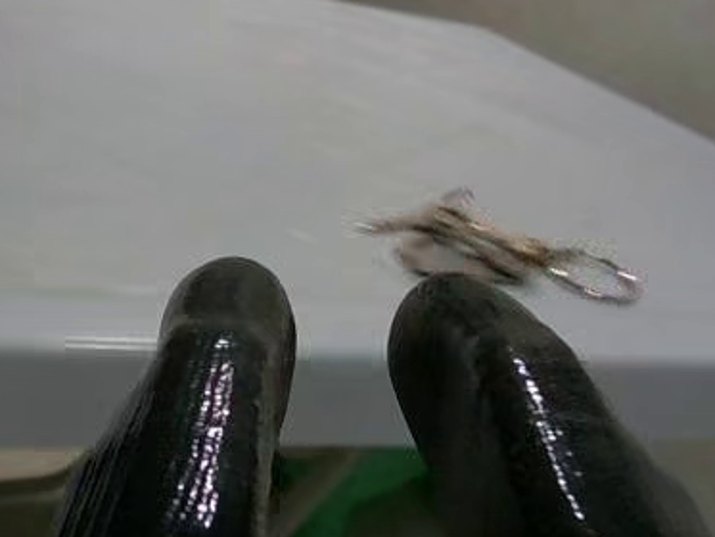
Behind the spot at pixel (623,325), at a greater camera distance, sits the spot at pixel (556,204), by 12.2 cm.
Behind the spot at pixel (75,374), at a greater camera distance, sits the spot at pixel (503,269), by 12.3 cm.
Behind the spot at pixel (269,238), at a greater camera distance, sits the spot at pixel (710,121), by 57.1 cm.
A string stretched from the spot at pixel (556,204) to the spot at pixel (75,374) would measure 32.3 cm.
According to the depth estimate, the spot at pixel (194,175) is 38.7 cm from the camera.
